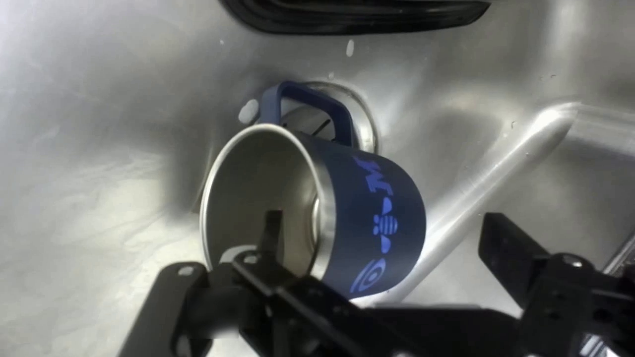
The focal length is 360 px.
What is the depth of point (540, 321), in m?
0.081
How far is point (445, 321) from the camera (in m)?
0.091
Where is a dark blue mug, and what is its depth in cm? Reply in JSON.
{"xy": [345, 195], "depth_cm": 15.0}
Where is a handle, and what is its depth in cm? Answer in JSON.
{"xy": [289, 89], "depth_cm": 19.2}
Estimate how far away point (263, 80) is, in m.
0.193
